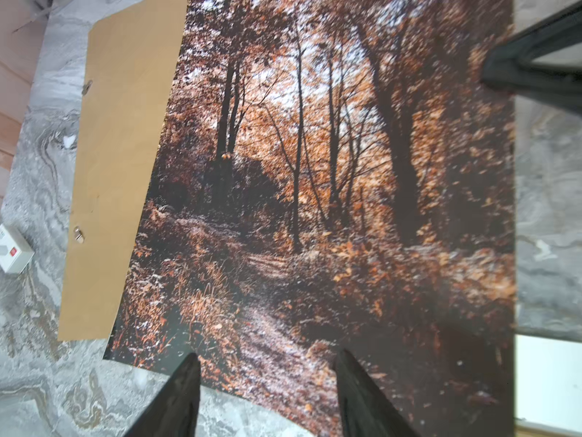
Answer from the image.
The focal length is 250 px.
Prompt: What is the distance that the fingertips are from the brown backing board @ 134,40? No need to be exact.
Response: ~41 centimetres

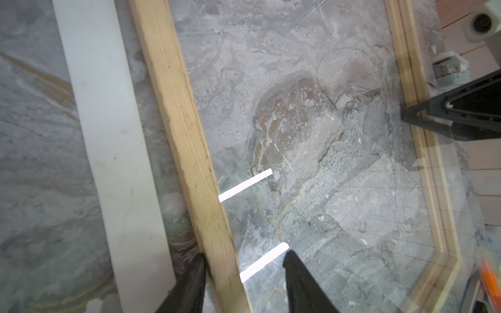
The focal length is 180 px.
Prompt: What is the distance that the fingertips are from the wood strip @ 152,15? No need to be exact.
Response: ~13 centimetres

